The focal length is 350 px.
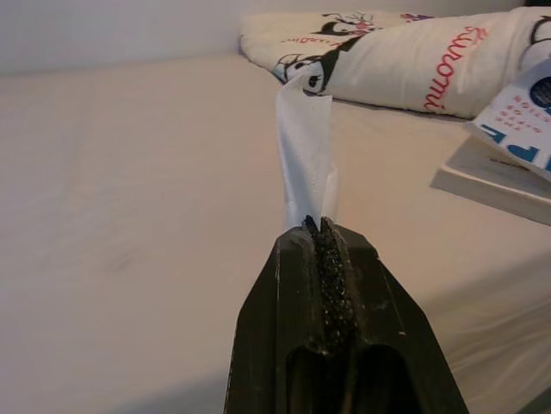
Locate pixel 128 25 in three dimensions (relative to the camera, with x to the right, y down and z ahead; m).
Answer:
(-0.361, -0.439, 0.866)

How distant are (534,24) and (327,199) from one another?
1.689ft

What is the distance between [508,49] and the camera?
454 mm

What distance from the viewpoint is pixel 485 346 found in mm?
302

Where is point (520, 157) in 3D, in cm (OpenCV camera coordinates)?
(22.5, -4.2, 32.1)

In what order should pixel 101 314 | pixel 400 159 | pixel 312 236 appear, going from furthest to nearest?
pixel 400 159
pixel 101 314
pixel 312 236

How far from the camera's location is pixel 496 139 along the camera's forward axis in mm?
344

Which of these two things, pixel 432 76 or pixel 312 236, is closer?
pixel 312 236

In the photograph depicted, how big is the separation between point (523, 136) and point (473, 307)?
19.2cm

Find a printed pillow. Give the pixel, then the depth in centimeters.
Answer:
(412,52), 51.6 centimeters

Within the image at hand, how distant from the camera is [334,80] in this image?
1.906 feet

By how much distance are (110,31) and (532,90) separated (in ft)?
2.906

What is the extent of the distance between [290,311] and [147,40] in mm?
992

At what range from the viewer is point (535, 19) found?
0.455 meters

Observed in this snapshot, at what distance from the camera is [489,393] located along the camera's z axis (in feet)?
1.137

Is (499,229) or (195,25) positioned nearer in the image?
(499,229)

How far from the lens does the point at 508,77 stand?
0.446 metres

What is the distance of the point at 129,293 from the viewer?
0.833 ft
